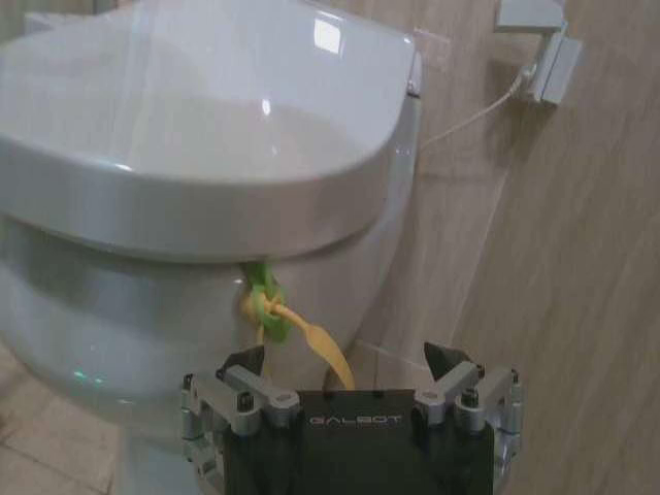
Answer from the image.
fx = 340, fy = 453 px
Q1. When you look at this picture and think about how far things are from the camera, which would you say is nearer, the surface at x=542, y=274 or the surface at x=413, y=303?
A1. Pretty sure it's the surface at x=542, y=274.

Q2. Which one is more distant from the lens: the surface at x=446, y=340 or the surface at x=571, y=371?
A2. The surface at x=446, y=340 is the farther one.

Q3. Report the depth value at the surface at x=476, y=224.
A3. 75.8 cm or so.

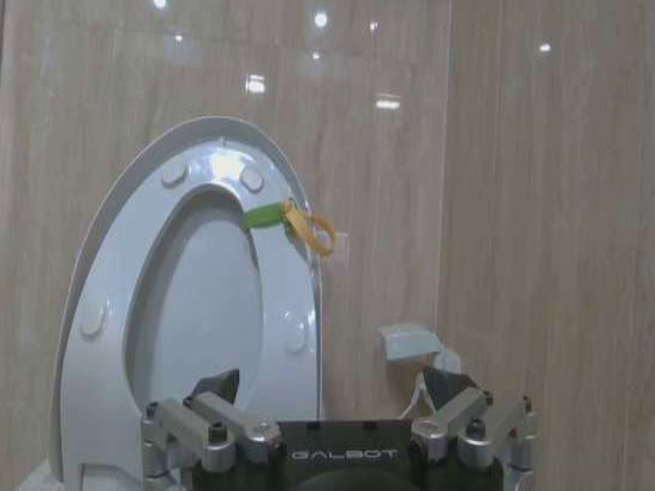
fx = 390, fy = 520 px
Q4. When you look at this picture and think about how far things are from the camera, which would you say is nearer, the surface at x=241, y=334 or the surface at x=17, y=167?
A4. Pretty sure it's the surface at x=241, y=334.

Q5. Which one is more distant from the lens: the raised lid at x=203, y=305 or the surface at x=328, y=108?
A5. The surface at x=328, y=108 is the farther one.

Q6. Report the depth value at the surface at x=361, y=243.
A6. 90.0 cm or so.

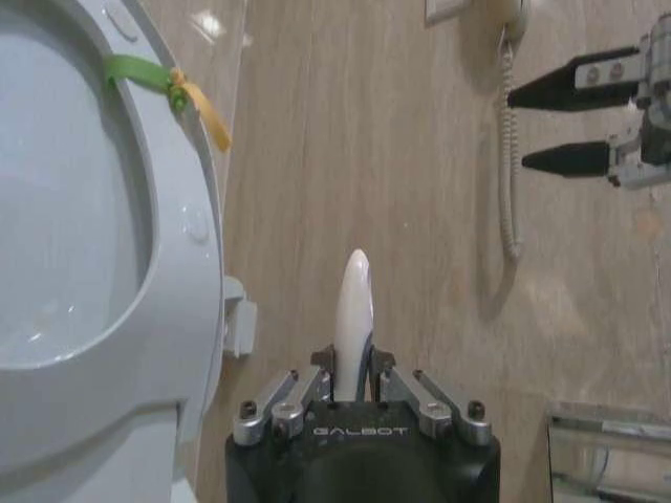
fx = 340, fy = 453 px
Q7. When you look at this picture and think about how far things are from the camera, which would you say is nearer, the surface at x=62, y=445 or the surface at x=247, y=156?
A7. Pretty sure it's the surface at x=62, y=445.

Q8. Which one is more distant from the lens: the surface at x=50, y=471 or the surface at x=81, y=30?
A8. The surface at x=81, y=30 is the farther one.

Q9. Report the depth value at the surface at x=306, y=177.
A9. 80.2 cm or so.

